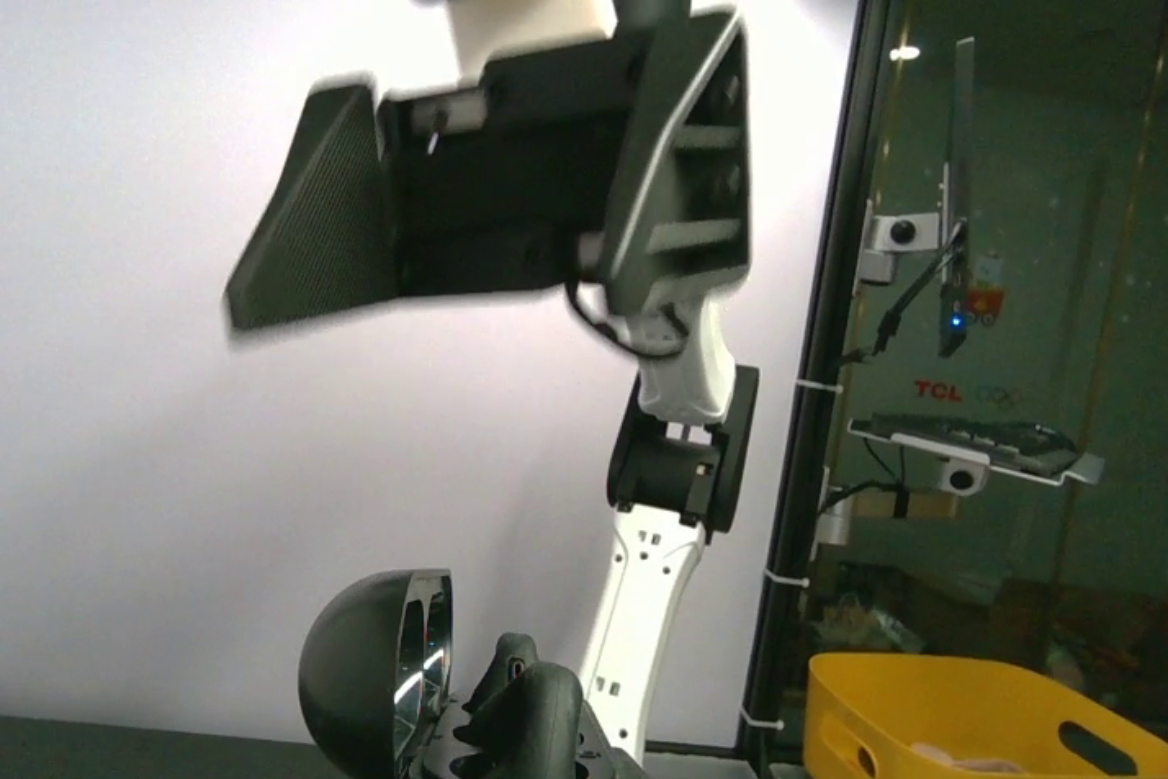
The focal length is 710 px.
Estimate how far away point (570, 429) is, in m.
0.729
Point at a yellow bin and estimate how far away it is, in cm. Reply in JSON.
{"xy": [975, 707], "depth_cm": 80.7}
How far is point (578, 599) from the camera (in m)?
0.747
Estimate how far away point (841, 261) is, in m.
0.710
